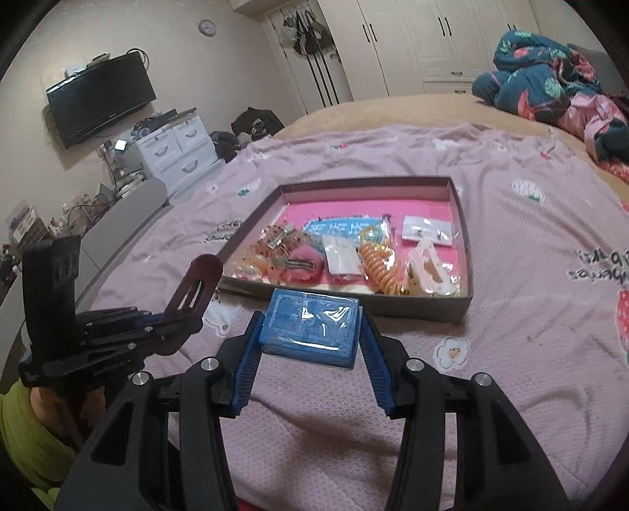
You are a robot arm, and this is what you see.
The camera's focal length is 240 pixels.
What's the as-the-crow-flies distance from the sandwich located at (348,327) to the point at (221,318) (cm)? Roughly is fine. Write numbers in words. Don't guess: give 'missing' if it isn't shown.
missing
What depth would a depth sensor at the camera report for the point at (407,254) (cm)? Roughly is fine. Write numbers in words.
Twenty-seven centimetres.
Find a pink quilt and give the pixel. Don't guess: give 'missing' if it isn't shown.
(511,244)
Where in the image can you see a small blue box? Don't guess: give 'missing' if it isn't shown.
(310,327)
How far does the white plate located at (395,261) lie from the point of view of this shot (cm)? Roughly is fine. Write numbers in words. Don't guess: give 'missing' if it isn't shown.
missing
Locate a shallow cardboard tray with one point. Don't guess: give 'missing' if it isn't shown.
(461,219)
